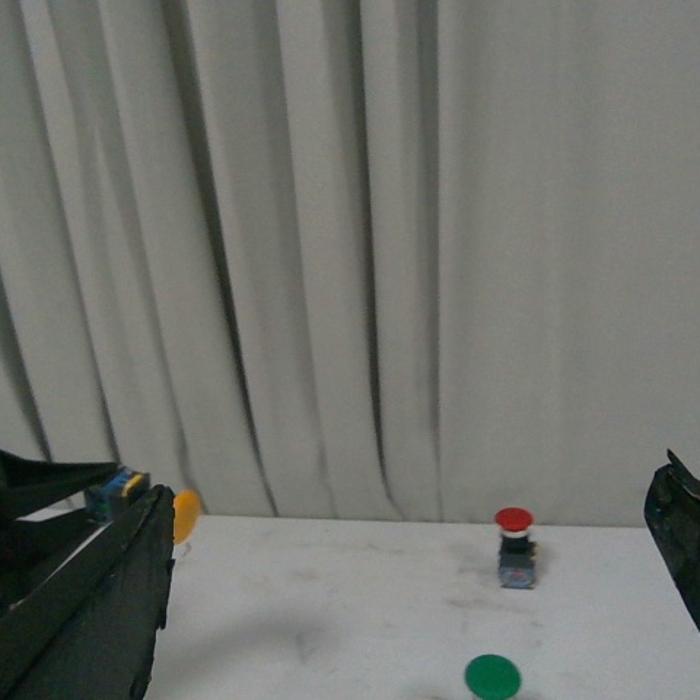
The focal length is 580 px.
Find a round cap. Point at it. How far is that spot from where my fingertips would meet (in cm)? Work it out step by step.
Where the fingertips would meet: pixel (388, 487), depth ≈ 10.0 cm
Round cap: pixel (492, 677), depth ≈ 38.8 cm
Forward = object depth − fingertip depth = 38.8 − 10.0 = 28.8 cm
Right of the fingertips ≈ 9.3 cm
Down from the fingertips ≈ 19.3 cm
Distance = √(forward² + right² + down²) = √(28.8² + 9.3² + 19.3²) = 35.9 cm
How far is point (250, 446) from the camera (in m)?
0.76
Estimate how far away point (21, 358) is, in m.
0.84
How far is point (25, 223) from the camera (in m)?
0.73
